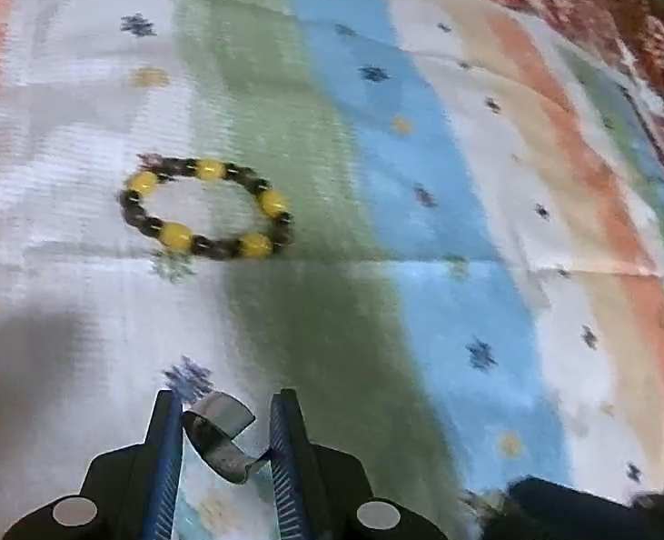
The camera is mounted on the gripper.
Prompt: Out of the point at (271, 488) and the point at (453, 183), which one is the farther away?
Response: point at (453, 183)

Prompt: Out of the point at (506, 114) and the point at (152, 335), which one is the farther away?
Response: point at (506, 114)

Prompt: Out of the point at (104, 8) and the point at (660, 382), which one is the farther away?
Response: point at (660, 382)

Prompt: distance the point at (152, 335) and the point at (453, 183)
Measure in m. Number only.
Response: 0.266

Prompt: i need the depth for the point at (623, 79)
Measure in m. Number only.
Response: 0.953

